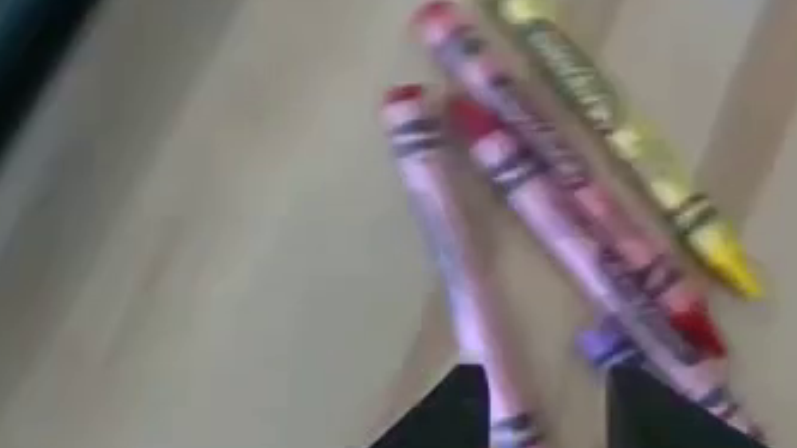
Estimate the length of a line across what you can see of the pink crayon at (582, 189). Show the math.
Real size ~ 9.2 cm
Opposite edges: (424, 7), (723, 353)
Apparent size = sqrt((723 - 424)**2 + (353 - 7)**2) = 457 px
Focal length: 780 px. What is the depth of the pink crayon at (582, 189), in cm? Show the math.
Depth = focal length * real size / apparent size = 780 * 9.2 / 457 = 15.7 cm
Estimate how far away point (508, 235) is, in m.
0.16
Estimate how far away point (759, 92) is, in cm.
16.8
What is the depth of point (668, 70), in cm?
16.7
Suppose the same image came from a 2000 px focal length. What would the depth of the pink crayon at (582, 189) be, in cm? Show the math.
Depth = focal length * real size / apparent size = 2000 * 9.2 / 457 = 40.3 cm
